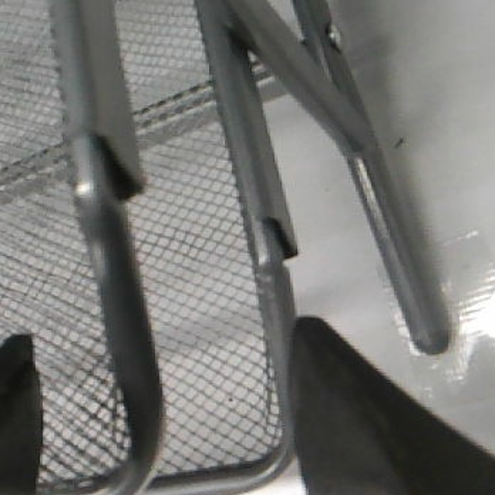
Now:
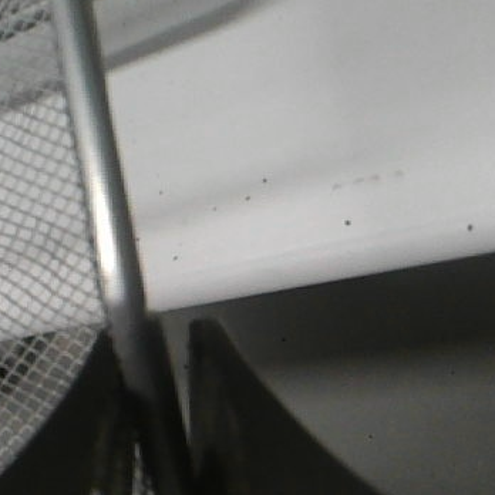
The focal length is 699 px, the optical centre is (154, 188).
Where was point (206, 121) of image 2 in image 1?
out of view
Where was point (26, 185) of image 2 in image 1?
out of view
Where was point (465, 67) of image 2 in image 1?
out of view
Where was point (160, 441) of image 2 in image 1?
moved
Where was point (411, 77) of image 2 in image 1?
out of view
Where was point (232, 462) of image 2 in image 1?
on the gripper
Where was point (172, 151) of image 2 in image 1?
out of view
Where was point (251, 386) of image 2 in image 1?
on the gripper
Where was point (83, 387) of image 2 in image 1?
on the gripper
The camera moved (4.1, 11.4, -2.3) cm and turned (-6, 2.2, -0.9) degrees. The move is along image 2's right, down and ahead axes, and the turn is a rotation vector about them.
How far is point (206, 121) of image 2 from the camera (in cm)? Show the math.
In image 1: out of view, so can't triangulate
Depth by eye ~ 22.1 cm
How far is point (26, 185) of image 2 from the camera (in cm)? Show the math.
In image 1: out of view, so can't triangulate
Depth by eye ~ 27.1 cm
